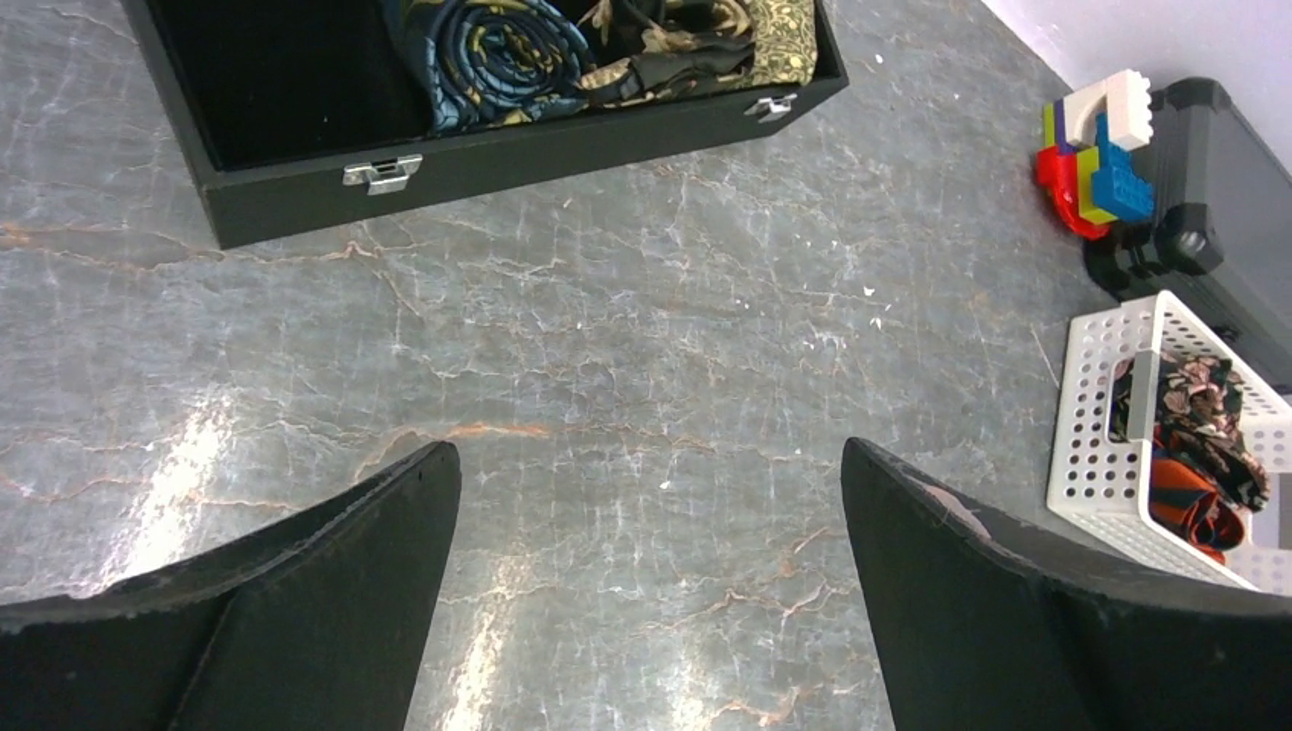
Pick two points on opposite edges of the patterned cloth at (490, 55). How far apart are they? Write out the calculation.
True size ≈ 7.6 cm
Edge pixels: (411, 67), (586, 42)
Size in the image = √((586 − 411)² + (67 − 42)²) = 177 px
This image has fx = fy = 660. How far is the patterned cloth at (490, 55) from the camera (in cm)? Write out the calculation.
Distance = focal length × true size ÷ size in the image = 660 × 7.6 ÷ 177 = 28.3 cm
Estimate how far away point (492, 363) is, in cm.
35.0
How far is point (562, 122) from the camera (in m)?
0.304
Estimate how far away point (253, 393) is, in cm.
29.5
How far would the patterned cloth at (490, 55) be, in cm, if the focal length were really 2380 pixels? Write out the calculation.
Distance = focal length × true size ÷ size in the image = 2380 × 7.6 ÷ 177 = 102.2 cm
